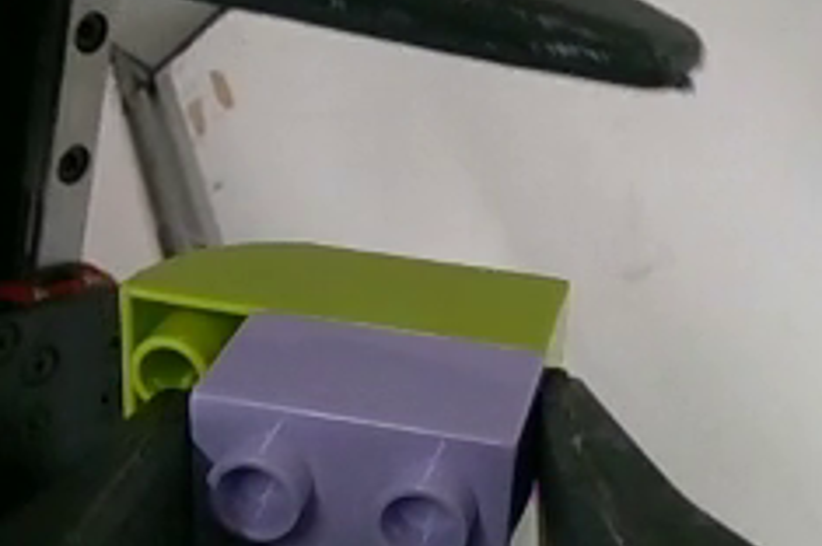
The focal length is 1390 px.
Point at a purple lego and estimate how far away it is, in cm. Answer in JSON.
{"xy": [358, 449], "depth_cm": 12.4}
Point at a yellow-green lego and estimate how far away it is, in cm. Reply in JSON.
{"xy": [187, 302], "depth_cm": 15.0}
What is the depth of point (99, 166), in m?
0.721
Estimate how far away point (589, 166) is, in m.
0.522
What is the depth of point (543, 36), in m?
0.144
